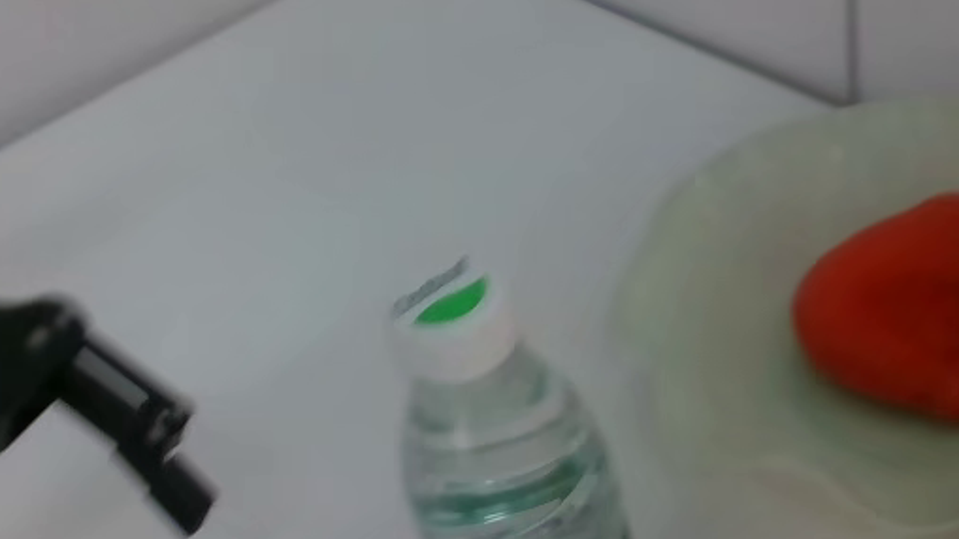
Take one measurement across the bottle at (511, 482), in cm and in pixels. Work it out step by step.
Actual span ≈ 5.7 cm
Edge pixels: (417, 524), (603, 442)
Apparent span = √((603 − 417)² + (524 − 442)²) = 203 px
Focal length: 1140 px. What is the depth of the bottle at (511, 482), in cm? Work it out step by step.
Depth = focal length × actual span / apparent span = 1140 × 5.7 / 203 = 32.0 cm
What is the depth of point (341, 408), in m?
0.517
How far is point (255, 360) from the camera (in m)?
0.555
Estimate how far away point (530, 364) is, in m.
0.299
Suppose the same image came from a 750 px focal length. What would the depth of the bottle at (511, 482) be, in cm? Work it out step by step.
Depth = focal length × actual span / apparent span = 750 × 5.7 / 203 = 21.1 cm
